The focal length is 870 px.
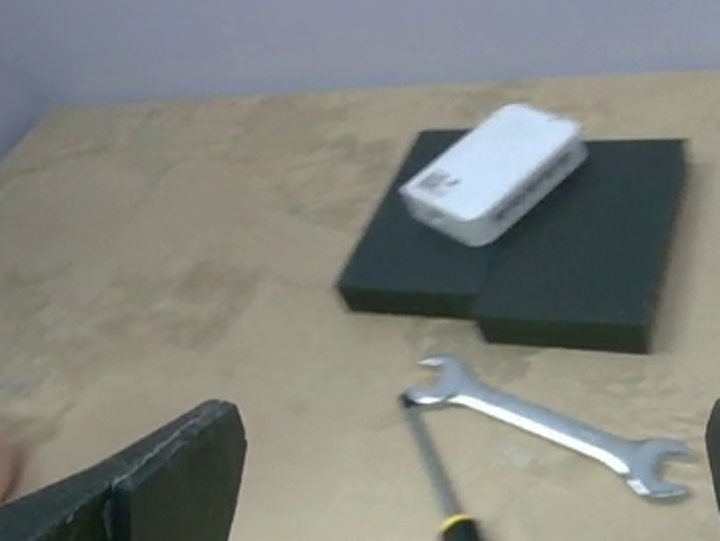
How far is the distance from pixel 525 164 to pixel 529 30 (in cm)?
18.3

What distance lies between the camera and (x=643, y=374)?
448 millimetres

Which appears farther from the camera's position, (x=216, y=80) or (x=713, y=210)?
(x=216, y=80)

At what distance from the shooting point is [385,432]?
0.488 meters

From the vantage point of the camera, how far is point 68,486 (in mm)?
107

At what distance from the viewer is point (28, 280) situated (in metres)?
0.730

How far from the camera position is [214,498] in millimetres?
135

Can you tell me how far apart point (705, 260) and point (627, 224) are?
5.1cm

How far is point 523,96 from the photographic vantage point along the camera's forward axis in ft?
2.216

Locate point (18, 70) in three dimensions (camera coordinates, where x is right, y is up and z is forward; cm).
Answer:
(-34.6, 20.5, 95.1)

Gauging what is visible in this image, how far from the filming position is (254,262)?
0.641 metres

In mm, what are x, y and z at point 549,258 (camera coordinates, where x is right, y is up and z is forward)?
(112, 7, 500)

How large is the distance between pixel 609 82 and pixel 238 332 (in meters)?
0.332

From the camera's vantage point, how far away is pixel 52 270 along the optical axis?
0.727 meters

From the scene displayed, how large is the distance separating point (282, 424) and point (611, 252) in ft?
0.712

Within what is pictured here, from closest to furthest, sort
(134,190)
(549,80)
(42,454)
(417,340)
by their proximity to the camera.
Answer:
1. (417,340)
2. (42,454)
3. (549,80)
4. (134,190)

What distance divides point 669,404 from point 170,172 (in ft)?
1.622

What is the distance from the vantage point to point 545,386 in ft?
1.533

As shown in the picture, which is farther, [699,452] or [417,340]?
[417,340]

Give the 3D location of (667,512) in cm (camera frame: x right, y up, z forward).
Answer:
(14.4, -11.4, 39.0)

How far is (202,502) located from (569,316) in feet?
1.190

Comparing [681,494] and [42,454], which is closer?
[681,494]

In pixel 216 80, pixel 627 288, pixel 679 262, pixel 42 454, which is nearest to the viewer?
pixel 627 288
